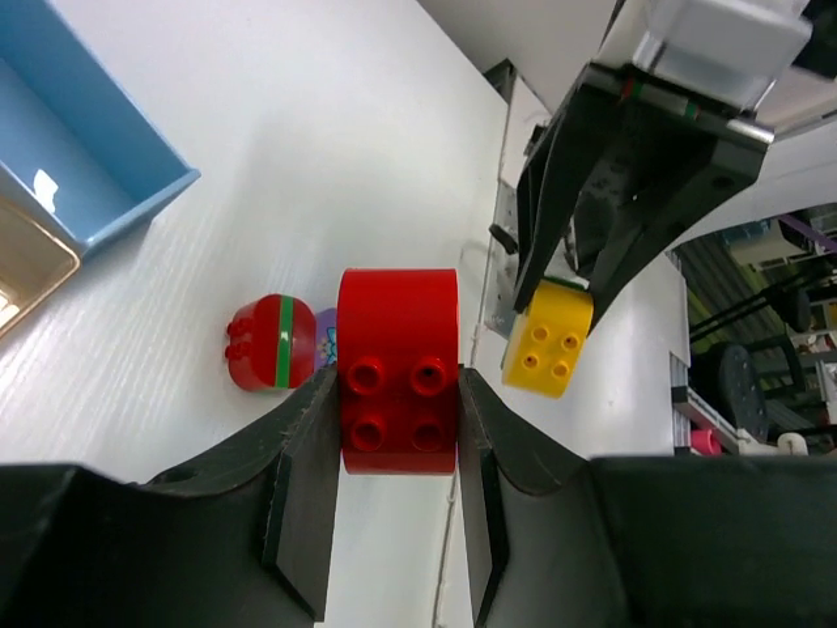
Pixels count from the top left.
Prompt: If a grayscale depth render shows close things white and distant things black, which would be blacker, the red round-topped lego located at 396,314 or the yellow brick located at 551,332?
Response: the yellow brick

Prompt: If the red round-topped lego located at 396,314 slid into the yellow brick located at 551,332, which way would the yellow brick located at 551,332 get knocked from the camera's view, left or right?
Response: right

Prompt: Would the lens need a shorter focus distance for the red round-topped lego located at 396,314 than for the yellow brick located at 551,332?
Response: yes

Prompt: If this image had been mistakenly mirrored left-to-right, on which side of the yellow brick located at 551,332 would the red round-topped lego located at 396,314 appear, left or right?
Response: right

